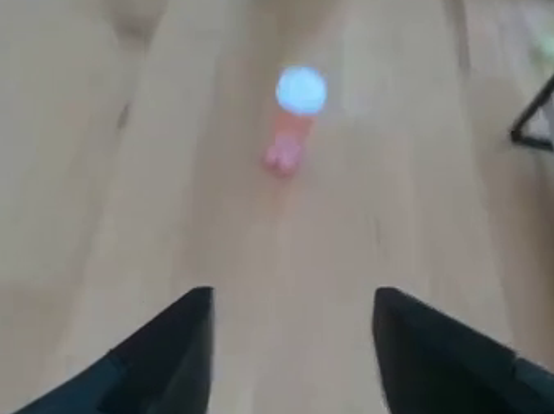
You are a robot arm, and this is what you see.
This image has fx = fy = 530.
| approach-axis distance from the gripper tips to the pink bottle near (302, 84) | 200mm. |
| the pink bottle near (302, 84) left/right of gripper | Right. |
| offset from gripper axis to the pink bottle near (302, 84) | Right: 19mm, up: 28mm. |
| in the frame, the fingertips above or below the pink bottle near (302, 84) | Below. |
